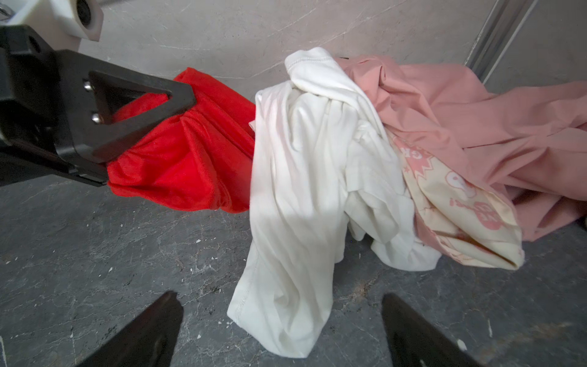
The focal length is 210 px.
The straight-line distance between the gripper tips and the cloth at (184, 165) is 0.118 metres.
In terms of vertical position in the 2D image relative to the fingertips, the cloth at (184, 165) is further up.
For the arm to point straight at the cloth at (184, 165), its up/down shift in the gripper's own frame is 0.027 metres up.
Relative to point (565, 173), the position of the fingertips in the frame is lower.
